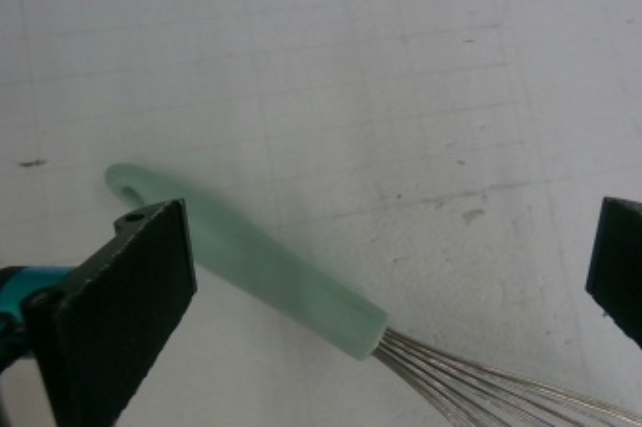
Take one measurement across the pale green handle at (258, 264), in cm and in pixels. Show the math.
Real size: about 13.0 cm
Endpoints: (114, 167), (376, 344)
Size in the image = sqrt((376 - 114)^2 + (344 - 167)^2) = 316 px
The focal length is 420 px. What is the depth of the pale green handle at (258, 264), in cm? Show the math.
Distance = focal length * real size / size in the image = 420 * 13.0 / 316 = 17.3 cm
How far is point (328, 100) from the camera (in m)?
0.188
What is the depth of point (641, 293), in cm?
7.9
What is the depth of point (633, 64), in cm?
20.6
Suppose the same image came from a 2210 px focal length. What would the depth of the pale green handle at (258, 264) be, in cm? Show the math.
Distance = focal length * real size / size in the image = 2210 * 13.0 / 316 = 90.9 cm
